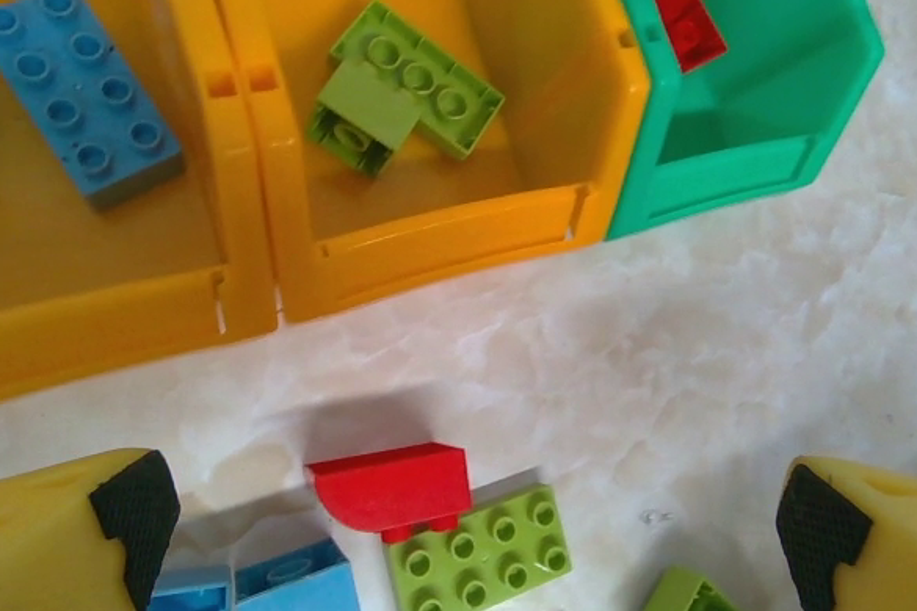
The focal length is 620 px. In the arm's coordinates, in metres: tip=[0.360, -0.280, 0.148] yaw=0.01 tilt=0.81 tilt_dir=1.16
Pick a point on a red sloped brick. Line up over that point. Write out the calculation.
Red sloped brick: pixel (394, 486)
Going straight down, the gripper lands at: (322, 450)
Gap right in the picture ≈ 0.016 m
Gap up in the picture ≈ -0.009 m
Picture right, in the arm's axes = (cos(yaw), sin(yaw)) = (cos(0.01), sin(0.01)) = (1.000, 0.010)
Picture up, in the arm's axes = (-sin(yaw), cos(yaw)) = (-0.010, 1.000)
Move = gap right × picture right + gap up × picture up = 0.016 × (1.000, 0.010) + (-0.009) × (-0.010, 1.000) = (0.016, -0.009) m
Goal = tip + move = (0.360, -0.280) + (0.016, -0.009) = (0.376, -0.289) m
Distance to move = √(0.016² + (-0.009)²) = 0.018 m
Lined up before moving (within 0.02 m)? 0.018 < 0.02, so yes
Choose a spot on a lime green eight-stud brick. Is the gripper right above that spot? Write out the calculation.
Lime green eight-stud brick: pixel (480, 560)
Going straight down, the gripper lands at: (322, 450)
Gap right in the picture ≈ 0.055 m
Gap up in the picture ≈ -0.037 m
Picture right, in the arm's axes = (cos(yaw), sin(yaw)) = (cos(0.01), sin(0.01)) = (1.000, 0.010)
Picture up, in the arm's axes = (-sin(yaw), cos(yaw)) = (-0.010, 1.000)
Move = gap right × picture right + gap up × picture up = 0.055 × (1.000, 0.010) + (-0.037) × (-0.010, 1.000) = (0.055, -0.036) m
Goal = tip + move = (0.360, -0.280) + (0.055, -0.036) = (0.415, -0.316) m
Distance to move = √(0.055² + (-0.036)²) = 0.066 m
Lined up (within 0.02 m)? 0.066 ≥ 0.02, so no
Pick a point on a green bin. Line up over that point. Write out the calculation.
Green bin: pixel (731, 166)
Going straight down, the gripper lands at: (322, 450)
Gap right in the picture ≈ 0.148 m
Gap up in the picture ≈ 0.111 m
Picture right, in the arm's axes = (cos(yaw), sin(yaw)) = (cos(0.01), sin(0.01)) = (1.000, 0.010)
Picture up, in the arm's axes = (-sin(yaw), cos(yaw)) = (-0.010, 1.000)
Move = gap right × picture right + gap up × picture up = 0.148 × (1.000, 0.010) + 0.111 × (-0.010, 1.000) = (0.147, 0.112) m
Goal = tip + move = (0.360, -0.280) + (0.147, 0.112) = (0.507, -0.168) m
Distance to move = √(0.147² + 0.112²) = 0.185 m
Lined up before moving (within 0.02 m)? 0.185 ≥ 0.02, so no
